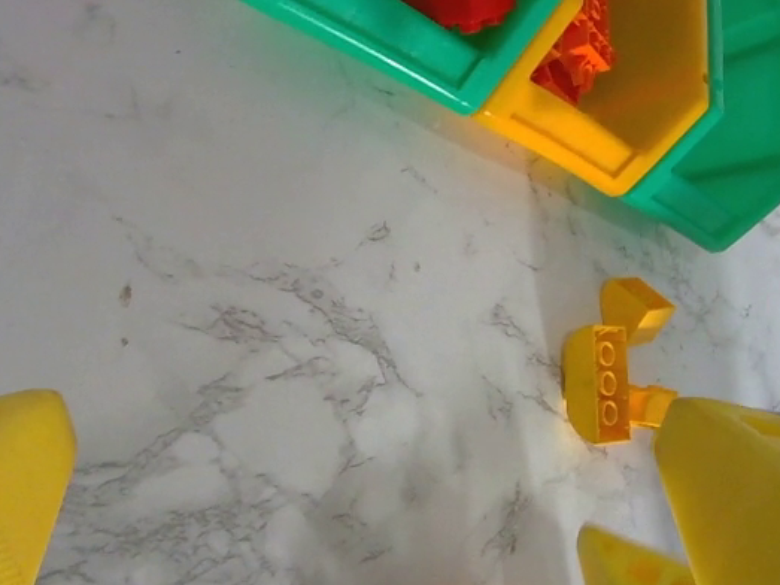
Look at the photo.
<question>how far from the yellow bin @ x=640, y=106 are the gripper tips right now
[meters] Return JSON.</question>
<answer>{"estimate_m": 0.307}</answer>
